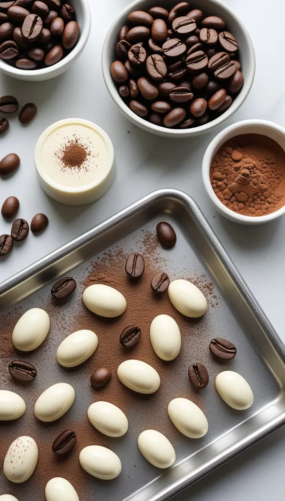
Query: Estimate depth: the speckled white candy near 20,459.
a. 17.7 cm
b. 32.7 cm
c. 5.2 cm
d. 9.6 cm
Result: b
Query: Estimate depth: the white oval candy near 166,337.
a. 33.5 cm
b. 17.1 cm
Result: a
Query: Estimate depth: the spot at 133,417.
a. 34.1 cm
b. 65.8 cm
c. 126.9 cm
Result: a
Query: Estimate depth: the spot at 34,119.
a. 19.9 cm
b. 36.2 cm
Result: b
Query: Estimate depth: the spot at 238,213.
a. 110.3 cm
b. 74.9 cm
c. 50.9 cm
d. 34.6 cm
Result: d
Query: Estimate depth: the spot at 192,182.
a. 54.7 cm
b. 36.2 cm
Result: b
